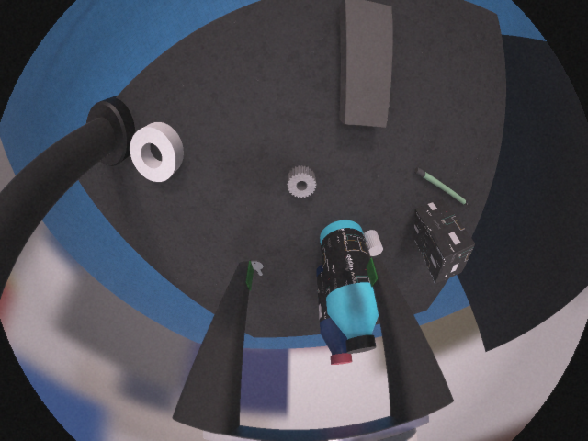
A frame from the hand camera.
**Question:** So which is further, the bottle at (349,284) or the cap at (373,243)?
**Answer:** the cap

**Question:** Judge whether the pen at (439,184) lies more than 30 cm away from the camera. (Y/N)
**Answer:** N

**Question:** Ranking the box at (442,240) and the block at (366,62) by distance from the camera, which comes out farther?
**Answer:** the box

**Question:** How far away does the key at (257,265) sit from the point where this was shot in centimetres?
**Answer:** 31.7 cm

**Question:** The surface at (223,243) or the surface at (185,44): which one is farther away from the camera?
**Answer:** the surface at (223,243)

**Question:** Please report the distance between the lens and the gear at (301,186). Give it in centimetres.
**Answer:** 20.7 cm

